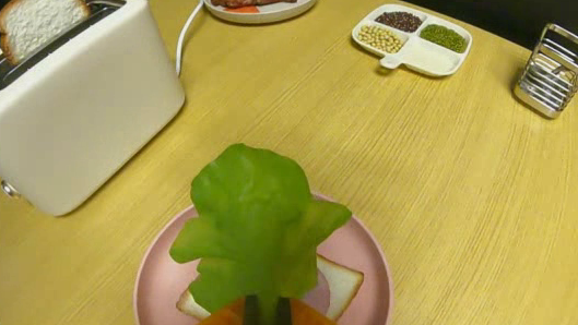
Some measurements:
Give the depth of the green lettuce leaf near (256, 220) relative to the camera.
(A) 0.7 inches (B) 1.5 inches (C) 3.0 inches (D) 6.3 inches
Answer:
(D)
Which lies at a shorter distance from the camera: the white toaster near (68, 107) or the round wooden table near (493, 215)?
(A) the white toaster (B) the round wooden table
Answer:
(A)
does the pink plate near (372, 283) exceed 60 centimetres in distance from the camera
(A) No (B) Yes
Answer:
(A)
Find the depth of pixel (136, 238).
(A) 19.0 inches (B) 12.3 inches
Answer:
(B)
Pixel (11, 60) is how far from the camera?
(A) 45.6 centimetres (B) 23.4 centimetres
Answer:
(B)
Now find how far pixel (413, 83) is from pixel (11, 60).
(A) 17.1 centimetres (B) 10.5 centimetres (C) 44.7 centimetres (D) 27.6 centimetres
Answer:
(C)
